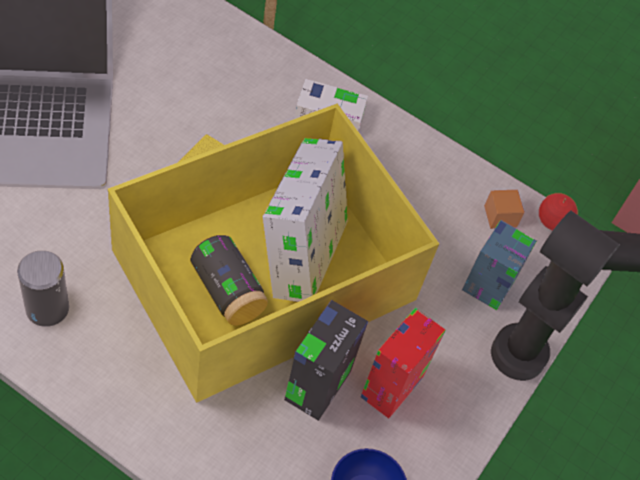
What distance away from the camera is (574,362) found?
2.635 meters

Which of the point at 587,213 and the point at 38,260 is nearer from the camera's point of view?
the point at 38,260

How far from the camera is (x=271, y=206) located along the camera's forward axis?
1.551 m

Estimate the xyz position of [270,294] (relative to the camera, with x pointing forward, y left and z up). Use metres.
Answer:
(1.695, 0.079, -0.087)

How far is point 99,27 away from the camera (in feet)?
6.002

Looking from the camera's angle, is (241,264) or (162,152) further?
(162,152)

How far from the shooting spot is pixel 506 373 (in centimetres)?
166.2

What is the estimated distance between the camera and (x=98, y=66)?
6.125 ft

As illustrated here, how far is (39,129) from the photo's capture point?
1.801 m

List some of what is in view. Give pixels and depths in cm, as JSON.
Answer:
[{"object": "jar", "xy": [228, 279], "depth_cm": 161.5}]

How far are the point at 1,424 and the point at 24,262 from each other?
3.120 feet

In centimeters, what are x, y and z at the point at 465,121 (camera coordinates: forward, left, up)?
(302.1, -41.5, 33.8)

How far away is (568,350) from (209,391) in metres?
1.337

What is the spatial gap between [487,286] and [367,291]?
229 mm

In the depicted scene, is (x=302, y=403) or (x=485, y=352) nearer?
(x=302, y=403)

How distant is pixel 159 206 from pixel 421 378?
48.9 centimetres

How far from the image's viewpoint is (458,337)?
1.700 m

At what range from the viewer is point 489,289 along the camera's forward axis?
1705mm
